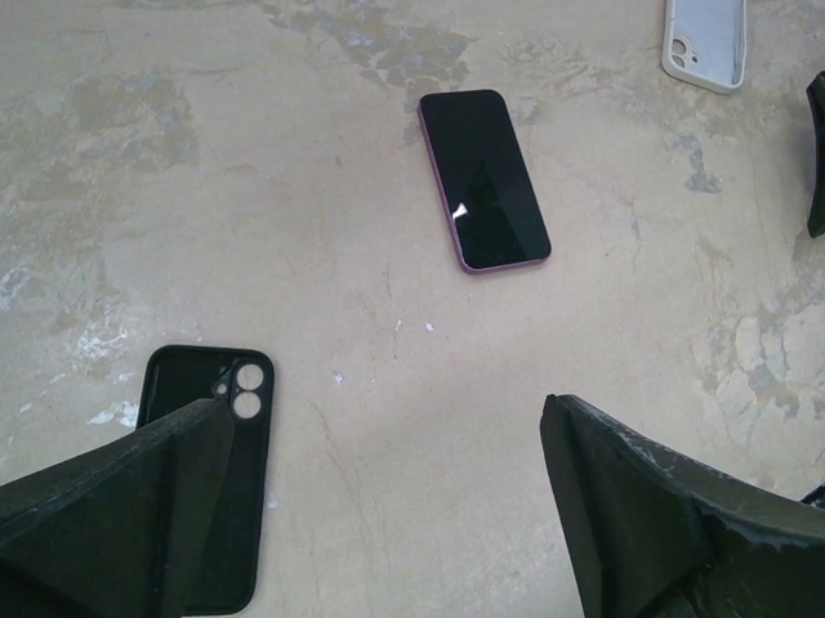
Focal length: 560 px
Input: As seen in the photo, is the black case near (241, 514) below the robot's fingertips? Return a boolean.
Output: True
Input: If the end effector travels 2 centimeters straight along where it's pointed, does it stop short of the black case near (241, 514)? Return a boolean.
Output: True
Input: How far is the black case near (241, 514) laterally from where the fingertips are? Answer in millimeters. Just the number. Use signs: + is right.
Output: -96
